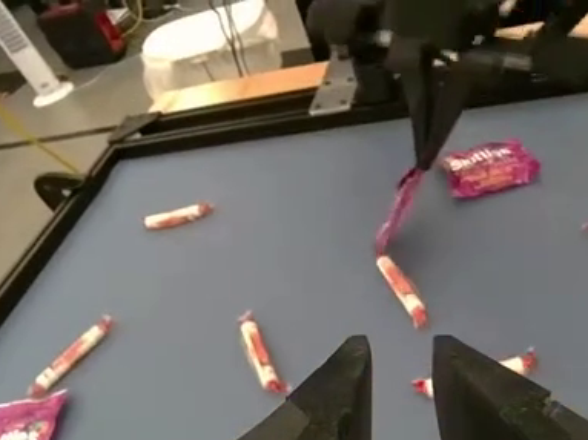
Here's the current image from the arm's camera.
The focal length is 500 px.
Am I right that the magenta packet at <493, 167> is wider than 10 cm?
no
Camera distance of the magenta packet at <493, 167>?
about 45.1 cm
